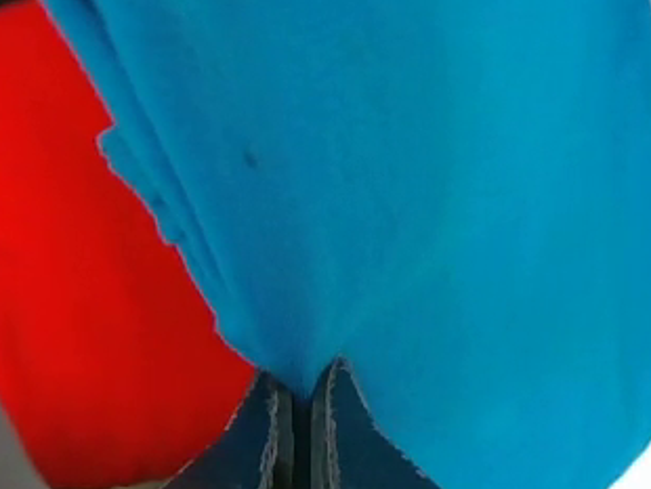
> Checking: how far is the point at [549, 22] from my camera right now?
23.0 cm
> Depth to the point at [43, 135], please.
32.2 cm
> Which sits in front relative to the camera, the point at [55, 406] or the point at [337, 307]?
the point at [337, 307]
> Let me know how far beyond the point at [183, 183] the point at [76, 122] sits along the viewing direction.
18.8 cm
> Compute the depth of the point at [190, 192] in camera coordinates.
13.0 cm
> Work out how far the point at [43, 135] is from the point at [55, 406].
11.8 cm
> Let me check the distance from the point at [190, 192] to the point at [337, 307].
3.5 cm
